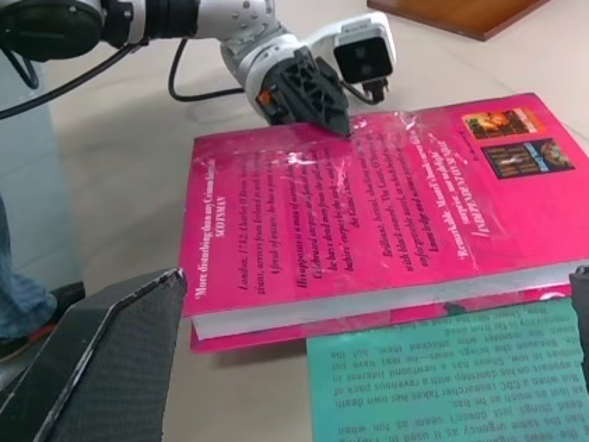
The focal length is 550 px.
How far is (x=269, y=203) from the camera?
322 mm

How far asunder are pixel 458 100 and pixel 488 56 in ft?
0.291

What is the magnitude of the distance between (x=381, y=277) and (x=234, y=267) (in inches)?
2.96

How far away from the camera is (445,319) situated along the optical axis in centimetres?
28.4

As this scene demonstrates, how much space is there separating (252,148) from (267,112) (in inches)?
2.68

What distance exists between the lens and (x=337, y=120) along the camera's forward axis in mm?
376

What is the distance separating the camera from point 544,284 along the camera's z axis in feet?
0.920

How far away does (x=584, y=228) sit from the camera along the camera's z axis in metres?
0.278

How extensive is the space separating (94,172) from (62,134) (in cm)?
8.1

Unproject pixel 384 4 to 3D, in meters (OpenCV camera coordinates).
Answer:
(0.106, -0.254, 0.643)

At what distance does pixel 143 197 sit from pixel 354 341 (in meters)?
0.225

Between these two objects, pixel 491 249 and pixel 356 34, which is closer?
pixel 491 249

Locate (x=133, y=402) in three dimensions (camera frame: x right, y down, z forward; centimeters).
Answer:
(-2.2, 2.5, 7.8)

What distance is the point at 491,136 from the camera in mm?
348

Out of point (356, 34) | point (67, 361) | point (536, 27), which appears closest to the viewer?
point (67, 361)

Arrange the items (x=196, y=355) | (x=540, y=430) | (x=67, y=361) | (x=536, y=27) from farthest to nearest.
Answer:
(x=536, y=27), (x=196, y=355), (x=540, y=430), (x=67, y=361)

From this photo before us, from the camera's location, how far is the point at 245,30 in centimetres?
43.7

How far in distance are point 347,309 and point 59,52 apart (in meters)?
0.257

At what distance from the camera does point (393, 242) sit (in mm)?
287

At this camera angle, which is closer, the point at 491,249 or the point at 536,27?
the point at 491,249

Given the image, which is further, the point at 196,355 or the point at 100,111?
the point at 100,111

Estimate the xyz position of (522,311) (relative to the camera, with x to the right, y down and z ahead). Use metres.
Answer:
(0.120, 0.047, 0.282)

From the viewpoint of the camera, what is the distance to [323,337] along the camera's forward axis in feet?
0.943
